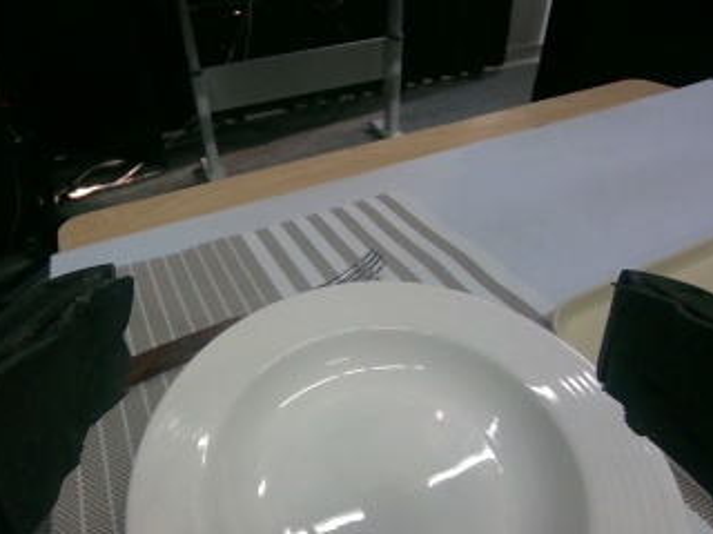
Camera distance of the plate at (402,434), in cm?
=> I'd estimate 24 cm.
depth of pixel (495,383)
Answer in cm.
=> 25 cm from the camera.
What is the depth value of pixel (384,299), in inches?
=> Approximately 11 in.
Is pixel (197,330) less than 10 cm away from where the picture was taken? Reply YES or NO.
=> NO
